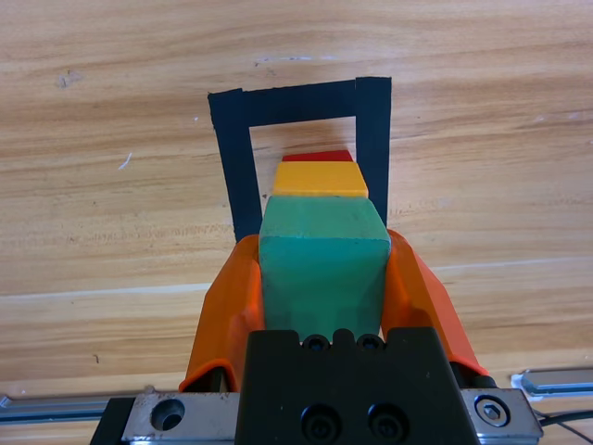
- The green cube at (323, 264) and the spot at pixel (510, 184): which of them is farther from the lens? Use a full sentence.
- Seen from the camera, of the green cube at (323, 264) and the spot at pixel (510, 184) the further one is the spot at pixel (510, 184).
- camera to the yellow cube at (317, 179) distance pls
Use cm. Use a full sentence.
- The z-distance from the camera to the yellow cube at (317, 179) is 15.6 cm.
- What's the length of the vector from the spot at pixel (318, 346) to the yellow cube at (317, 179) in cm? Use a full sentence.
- Between the spot at pixel (318, 346) and the yellow cube at (317, 179), the distance is 8.7 cm.
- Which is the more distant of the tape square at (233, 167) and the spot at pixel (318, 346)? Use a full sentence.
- For the tape square at (233, 167) versus the spot at pixel (318, 346), the deeper object is the tape square at (233, 167).
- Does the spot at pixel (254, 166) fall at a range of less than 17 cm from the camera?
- no
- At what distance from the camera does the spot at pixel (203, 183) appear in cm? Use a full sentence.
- The camera depth at the spot at pixel (203, 183) is 23.0 cm.
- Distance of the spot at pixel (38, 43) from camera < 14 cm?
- no
